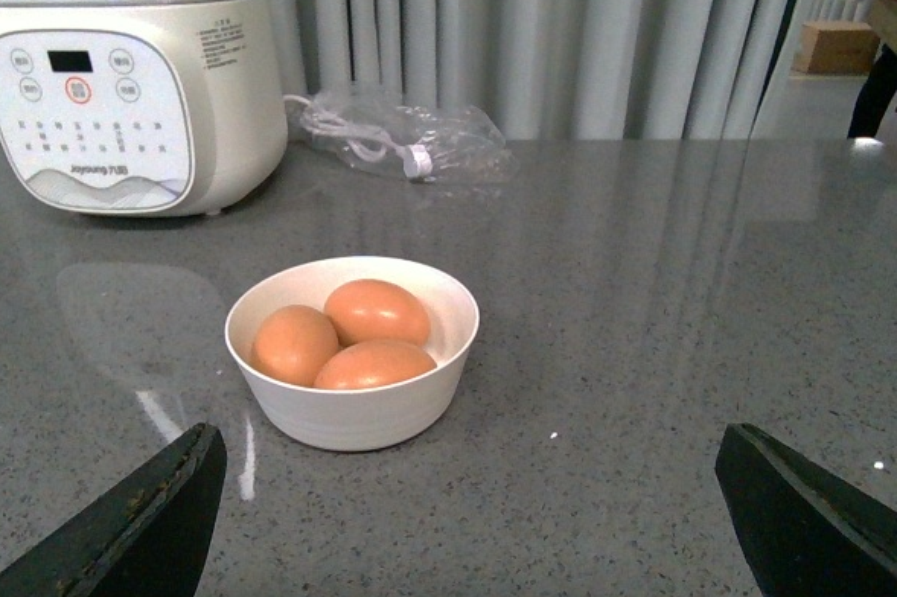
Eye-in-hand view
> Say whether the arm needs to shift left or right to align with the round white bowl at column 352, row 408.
left
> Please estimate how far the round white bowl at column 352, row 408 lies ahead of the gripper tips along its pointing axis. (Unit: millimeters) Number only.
113
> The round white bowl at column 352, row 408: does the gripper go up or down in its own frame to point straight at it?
down
